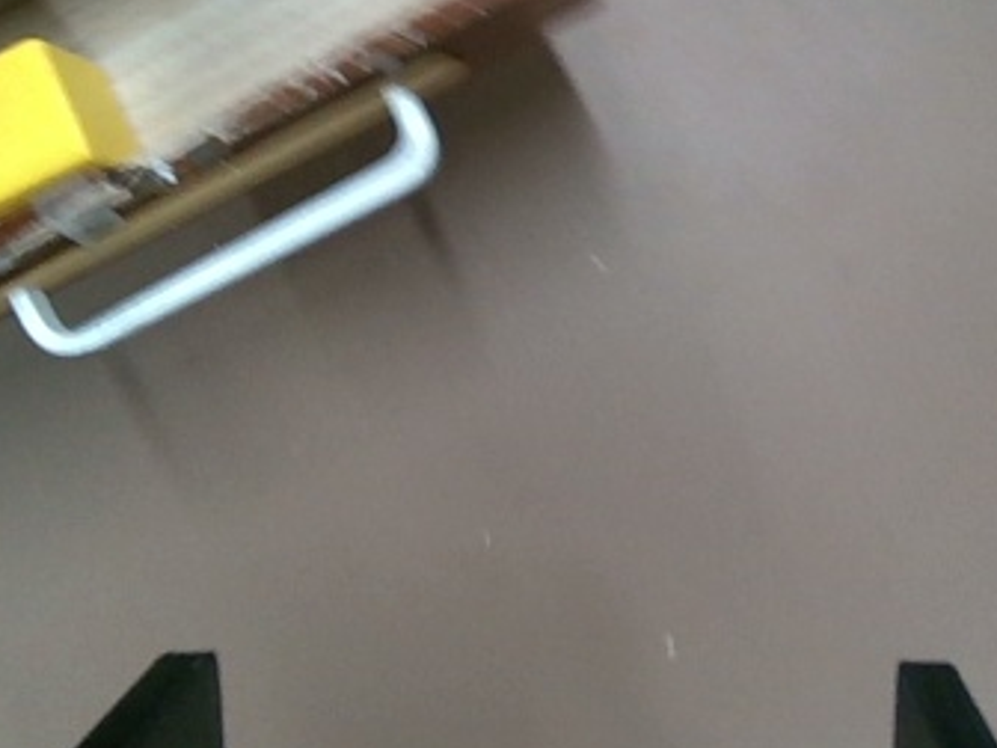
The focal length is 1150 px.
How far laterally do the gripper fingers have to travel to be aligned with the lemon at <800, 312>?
I don't see a lemon.
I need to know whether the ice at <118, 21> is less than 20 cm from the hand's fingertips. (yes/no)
I can't tell, because I don't see any ice.
